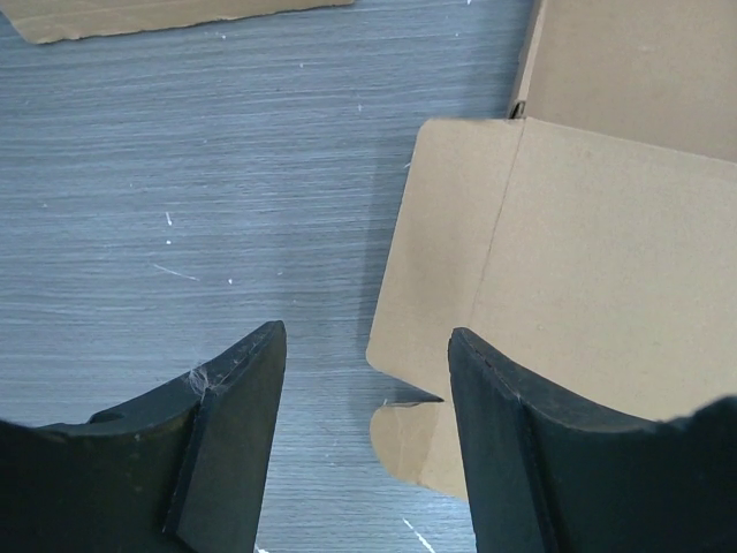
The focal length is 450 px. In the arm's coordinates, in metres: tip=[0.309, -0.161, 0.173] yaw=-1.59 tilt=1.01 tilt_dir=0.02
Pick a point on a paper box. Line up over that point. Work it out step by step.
Paper box: at (39, 20)
Spot straight below the gripper: (379, 332)
Error right in the image ≈ -0.256 m
Error up in the image ≈ 0.231 m
Image right, in the arm's axes = (cos(yaw), sin(yaw)) = (cos(-1.59), sin(-1.59)) = (-0.019, -1.000)
Image up, in the arm's axes = (-sin(yaw), cos(yaw)) = (1.000, -0.019)
Move = error right × image right + error up × image up = -0.256 × (-0.019, -1.000) + 0.231 × (1.000, -0.019) = (0.236, 0.252) m
Goal = tip + move = (0.309, -0.161) + (0.236, 0.252) = (0.545, 0.091) m
Distance to move = √(0.236² + 0.252²) = 0.345 m
Lined up already (within 0.02 m)? 0.345 ≥ 0.02, so no
